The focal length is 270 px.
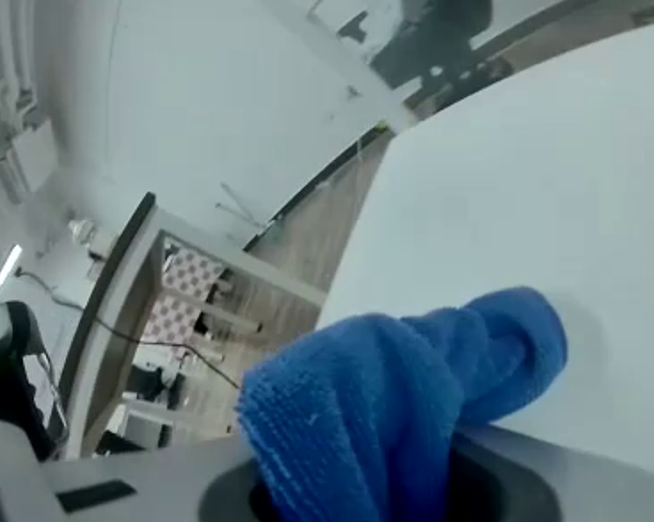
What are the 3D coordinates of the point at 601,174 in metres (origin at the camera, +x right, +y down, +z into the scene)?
(0.144, -0.051, 0.094)

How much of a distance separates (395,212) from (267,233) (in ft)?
9.05

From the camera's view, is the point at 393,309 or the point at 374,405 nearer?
the point at 374,405

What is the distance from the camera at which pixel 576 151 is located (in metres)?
0.11

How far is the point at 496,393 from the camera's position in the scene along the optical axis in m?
0.08

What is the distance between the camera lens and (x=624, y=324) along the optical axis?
0.06 meters

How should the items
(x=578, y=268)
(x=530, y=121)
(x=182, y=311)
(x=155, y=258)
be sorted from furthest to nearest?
(x=182, y=311) > (x=155, y=258) > (x=530, y=121) > (x=578, y=268)

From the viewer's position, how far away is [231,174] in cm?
258.1

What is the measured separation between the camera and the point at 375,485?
0.06 metres

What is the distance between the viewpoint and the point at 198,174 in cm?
268.5

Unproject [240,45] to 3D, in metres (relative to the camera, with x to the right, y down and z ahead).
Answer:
(-0.625, -1.395, 1.521)

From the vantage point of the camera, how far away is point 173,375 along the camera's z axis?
3.65 metres

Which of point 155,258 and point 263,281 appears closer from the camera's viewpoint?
point 263,281

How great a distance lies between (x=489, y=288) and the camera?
0.13 metres

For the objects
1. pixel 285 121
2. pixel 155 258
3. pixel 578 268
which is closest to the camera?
pixel 578 268

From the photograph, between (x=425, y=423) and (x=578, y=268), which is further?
(x=578, y=268)

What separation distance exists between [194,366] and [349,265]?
3.07m

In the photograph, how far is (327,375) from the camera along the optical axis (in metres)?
0.07

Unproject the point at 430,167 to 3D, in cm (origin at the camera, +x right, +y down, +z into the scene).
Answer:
(9.7, -9.2, 23.6)

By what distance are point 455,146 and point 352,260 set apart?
0.15 meters

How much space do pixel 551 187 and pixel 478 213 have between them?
5.1cm

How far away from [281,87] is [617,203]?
6.798ft

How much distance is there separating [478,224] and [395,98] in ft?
0.78
